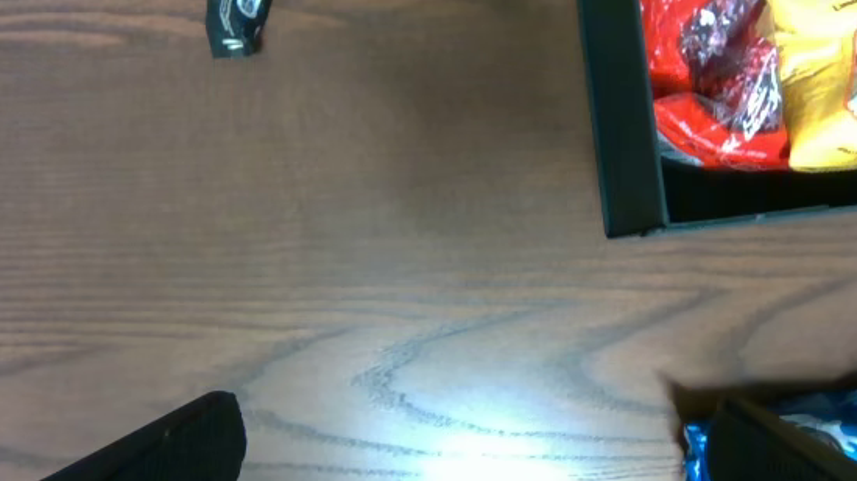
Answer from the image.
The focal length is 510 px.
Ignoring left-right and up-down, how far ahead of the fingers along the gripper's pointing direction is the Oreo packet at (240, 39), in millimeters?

235

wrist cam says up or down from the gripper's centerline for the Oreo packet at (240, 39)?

up

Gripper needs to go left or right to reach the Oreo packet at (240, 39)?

left

